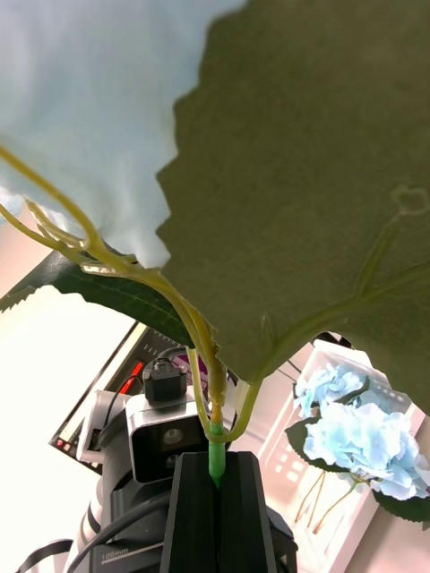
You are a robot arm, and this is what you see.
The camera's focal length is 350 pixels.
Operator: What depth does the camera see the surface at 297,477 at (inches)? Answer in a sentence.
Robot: The photo places the surface at 297,477 at a depth of 29.0 in.
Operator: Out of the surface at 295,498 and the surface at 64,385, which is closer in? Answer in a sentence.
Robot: Of the surface at 295,498 and the surface at 64,385, the one in front from the camera's view is the surface at 295,498.
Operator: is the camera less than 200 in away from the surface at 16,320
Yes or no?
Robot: yes
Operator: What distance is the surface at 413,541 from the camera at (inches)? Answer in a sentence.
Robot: The distance between the camera and the surface at 413,541 comes out to 17.2 in.
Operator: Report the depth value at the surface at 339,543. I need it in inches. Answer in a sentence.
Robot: The distance between the lens and the surface at 339,543 is 19.4 in.
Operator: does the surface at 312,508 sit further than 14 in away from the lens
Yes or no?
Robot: yes
